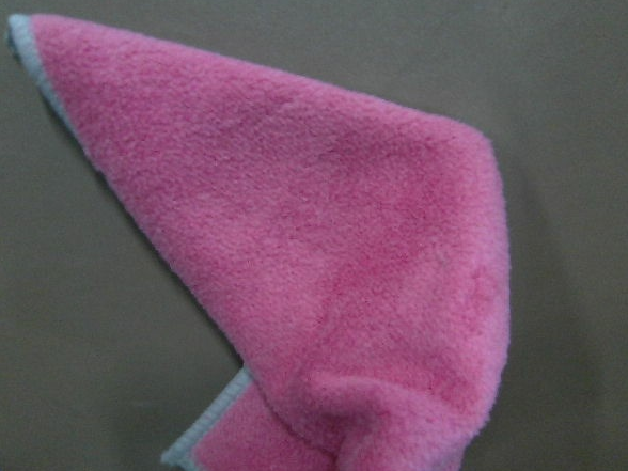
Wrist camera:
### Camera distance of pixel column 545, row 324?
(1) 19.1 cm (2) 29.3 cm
(1)

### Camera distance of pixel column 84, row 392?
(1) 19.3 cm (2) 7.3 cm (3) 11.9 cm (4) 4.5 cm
(1)

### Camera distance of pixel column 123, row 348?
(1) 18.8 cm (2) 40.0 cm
(1)

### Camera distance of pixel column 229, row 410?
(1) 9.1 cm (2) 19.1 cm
(2)

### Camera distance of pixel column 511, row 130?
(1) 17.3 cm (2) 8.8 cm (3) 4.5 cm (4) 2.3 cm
(1)

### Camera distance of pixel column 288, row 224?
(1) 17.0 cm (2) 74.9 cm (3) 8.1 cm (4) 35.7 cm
(1)

